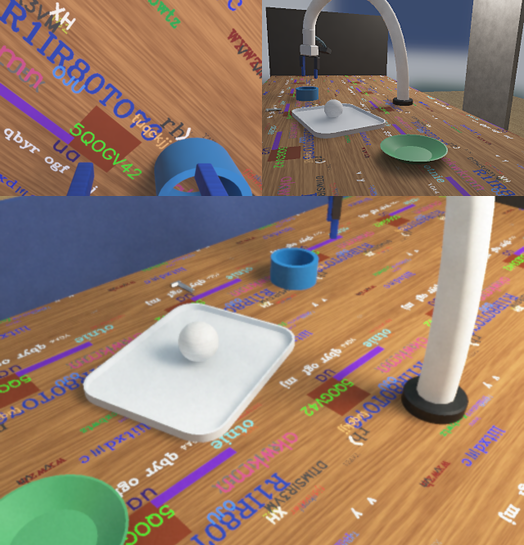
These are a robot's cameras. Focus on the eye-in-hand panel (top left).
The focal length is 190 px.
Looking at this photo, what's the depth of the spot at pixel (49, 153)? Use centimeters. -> ~24.4 centimetres
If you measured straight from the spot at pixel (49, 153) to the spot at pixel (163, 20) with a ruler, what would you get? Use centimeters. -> ~20.3 centimetres
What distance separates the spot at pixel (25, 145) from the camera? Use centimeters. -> ~24.1 centimetres
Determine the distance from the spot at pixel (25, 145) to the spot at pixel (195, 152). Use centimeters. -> ~20.2 centimetres
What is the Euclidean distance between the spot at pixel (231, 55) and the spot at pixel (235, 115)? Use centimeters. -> ~6.7 centimetres
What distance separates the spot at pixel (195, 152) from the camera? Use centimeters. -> ~20.1 centimetres
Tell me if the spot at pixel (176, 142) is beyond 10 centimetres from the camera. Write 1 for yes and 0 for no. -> 1
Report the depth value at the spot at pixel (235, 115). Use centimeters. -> ~21.3 centimetres
